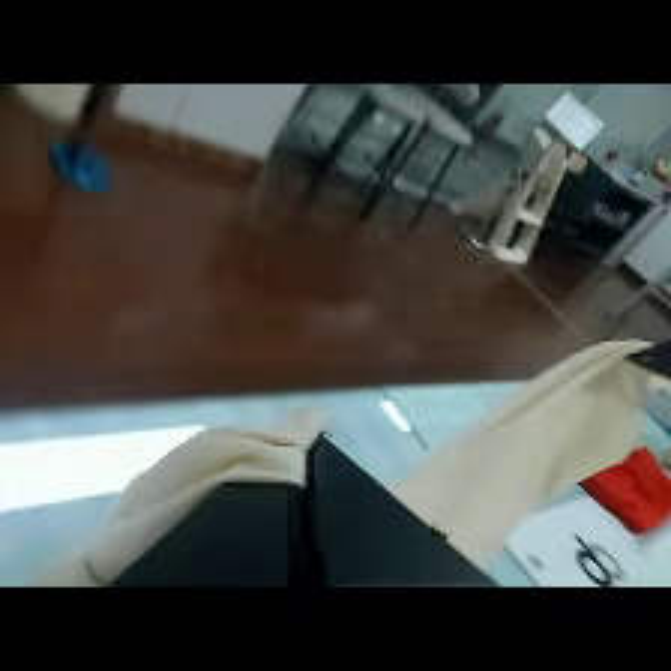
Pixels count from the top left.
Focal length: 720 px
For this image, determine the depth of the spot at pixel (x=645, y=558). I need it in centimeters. The camera is 122.3 cm from the spot at pixel (x=645, y=558).
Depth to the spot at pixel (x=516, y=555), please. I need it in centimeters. I'd estimate 103.0 cm.
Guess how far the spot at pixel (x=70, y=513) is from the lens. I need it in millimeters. Maybe 673 mm.
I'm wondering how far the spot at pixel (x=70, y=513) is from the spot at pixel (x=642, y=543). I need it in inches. Straight line: 39.9 in.
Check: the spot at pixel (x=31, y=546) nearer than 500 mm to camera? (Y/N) N
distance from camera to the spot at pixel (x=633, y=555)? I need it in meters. Its depth is about 1.211 m.
